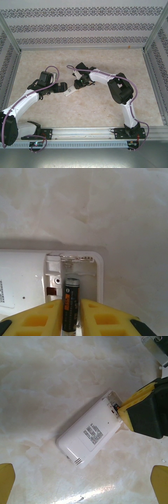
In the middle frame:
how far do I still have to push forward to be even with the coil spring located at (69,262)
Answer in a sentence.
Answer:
Counting only the direction the gripper points, the coil spring located at (69,262) is ahead of the jaw tips by 1.7 centimeters.
